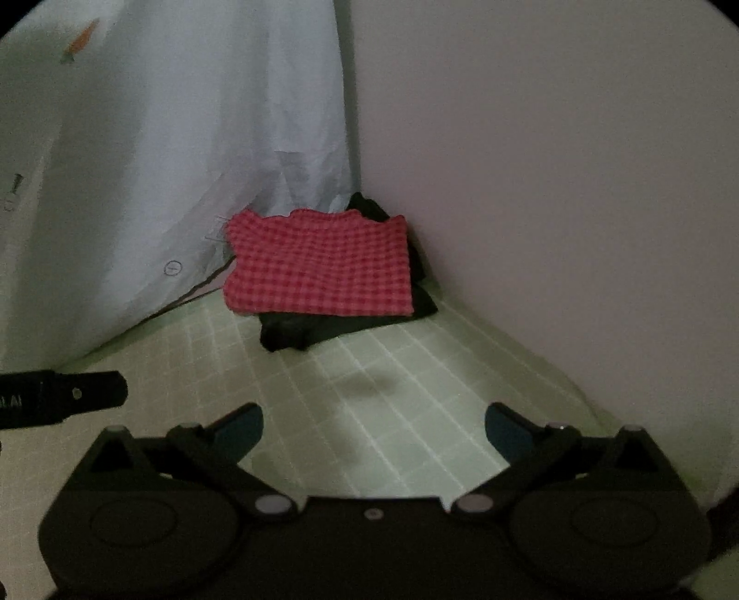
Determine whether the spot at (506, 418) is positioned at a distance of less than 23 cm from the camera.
Yes.
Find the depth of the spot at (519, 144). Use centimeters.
25.9 cm.
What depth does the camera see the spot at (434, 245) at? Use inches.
17.6 in.
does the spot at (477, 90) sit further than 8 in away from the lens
Yes.
